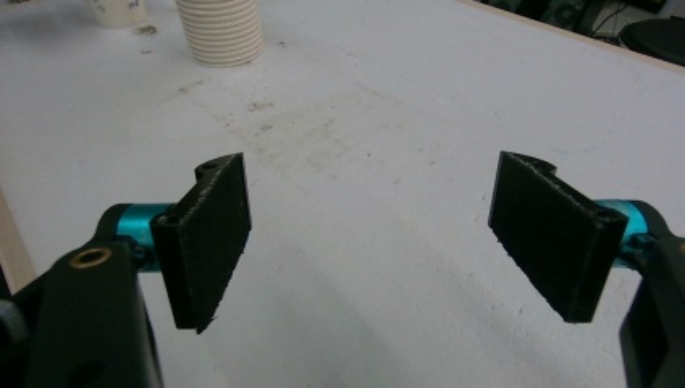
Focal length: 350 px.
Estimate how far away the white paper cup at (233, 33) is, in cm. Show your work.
True size ≈ 6.7 cm
Edge pixels: (186, 33), (260, 33)
Size in pixels = 260 - 186 = 74 px
Depth = focal length · true size / size in pixels = 350 · 6.7 / 74 = 31.7 cm
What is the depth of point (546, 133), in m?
0.27
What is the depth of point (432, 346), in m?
0.16
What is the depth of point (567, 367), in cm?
15.5
